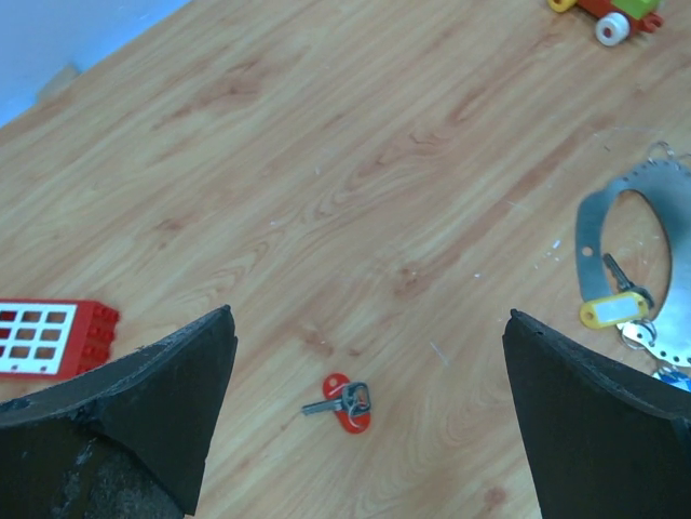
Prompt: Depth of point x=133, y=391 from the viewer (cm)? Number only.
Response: 8.7

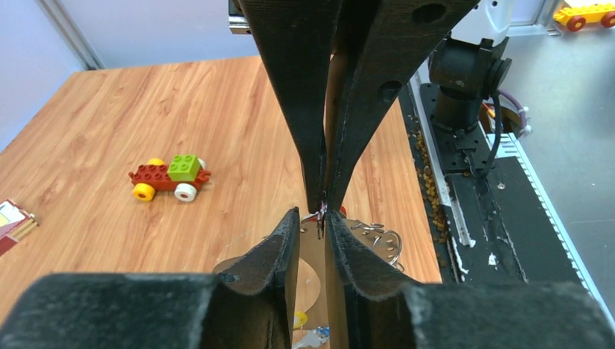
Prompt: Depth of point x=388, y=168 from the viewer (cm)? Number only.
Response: 45.4

